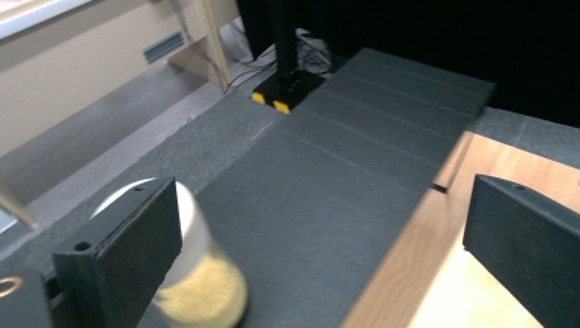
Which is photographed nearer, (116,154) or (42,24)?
(42,24)

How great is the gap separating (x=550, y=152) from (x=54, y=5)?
2.063 meters

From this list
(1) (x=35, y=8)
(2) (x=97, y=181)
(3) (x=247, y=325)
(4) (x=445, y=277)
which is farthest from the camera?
(2) (x=97, y=181)

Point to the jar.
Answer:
(195,280)

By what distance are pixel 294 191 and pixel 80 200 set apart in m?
1.544

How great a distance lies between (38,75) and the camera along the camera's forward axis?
1265 mm

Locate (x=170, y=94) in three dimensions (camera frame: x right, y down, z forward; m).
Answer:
(-0.726, -0.427, 1.992)

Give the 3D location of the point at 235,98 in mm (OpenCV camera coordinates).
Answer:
(-321, -386, 1938)

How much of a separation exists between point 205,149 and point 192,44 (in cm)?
61.2

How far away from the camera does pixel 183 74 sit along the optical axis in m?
2.083

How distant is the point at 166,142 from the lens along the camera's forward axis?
68.13 inches

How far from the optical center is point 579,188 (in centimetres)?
56.9

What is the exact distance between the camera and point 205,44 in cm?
178.7

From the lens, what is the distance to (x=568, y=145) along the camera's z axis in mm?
1427

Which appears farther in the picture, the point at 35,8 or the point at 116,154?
the point at 116,154

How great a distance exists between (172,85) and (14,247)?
1166 mm

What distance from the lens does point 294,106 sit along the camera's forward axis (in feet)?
5.759

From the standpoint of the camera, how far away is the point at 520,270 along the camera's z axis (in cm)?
7.9
